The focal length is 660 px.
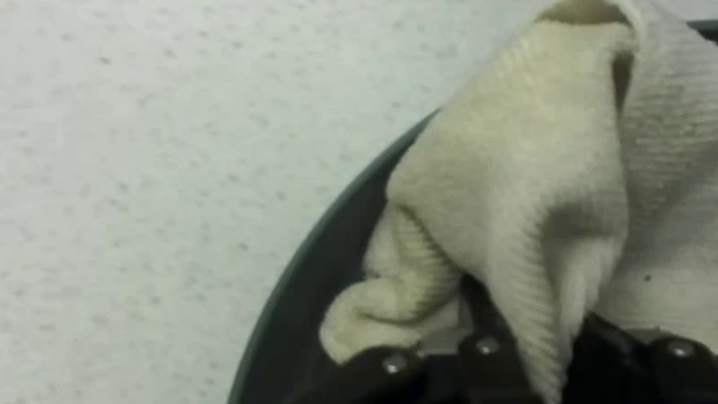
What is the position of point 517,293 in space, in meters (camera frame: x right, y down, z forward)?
(0.034, 0.019, 0.139)

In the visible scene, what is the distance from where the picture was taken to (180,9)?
0.20 meters

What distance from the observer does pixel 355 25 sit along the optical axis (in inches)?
7.85

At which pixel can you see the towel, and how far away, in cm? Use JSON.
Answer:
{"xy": [516, 162], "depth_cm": 14.8}

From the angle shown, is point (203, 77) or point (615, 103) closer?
point (615, 103)

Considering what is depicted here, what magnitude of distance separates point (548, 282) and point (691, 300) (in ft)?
0.19

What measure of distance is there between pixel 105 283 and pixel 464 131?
0.12 m

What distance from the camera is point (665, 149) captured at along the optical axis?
0.513ft

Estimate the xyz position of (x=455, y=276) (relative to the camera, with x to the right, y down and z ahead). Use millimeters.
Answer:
(25, 19, 168)

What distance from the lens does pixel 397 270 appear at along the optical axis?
0.572ft

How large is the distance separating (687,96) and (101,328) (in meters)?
0.17

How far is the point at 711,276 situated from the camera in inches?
6.89

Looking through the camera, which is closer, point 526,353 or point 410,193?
point 526,353

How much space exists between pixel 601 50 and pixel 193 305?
0.13 m

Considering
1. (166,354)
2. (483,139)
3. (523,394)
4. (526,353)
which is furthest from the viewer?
(166,354)

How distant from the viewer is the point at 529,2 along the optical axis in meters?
0.20

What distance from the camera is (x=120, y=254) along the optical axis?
20.1 centimetres

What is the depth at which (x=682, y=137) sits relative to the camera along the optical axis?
0.15m
